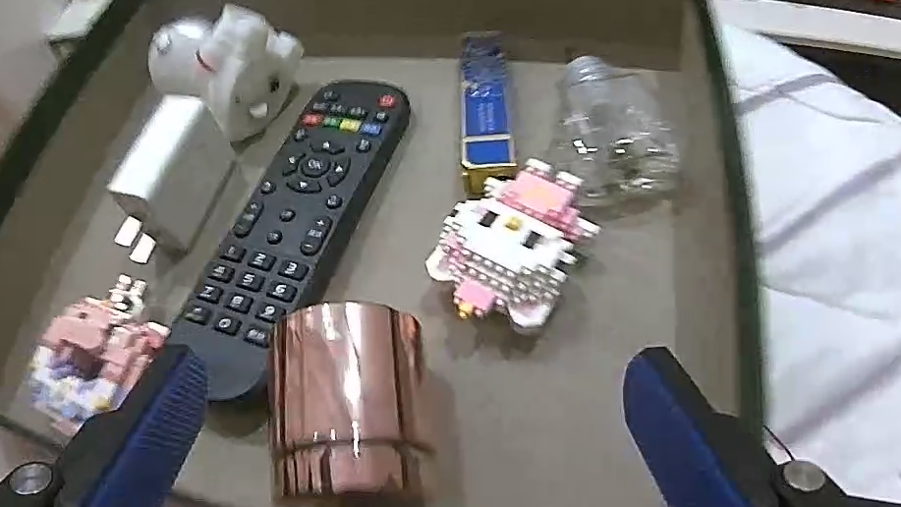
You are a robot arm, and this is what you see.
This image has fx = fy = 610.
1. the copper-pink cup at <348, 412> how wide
about 0.04 m
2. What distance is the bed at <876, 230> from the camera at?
about 0.19 m
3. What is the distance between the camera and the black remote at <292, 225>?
about 0.22 m
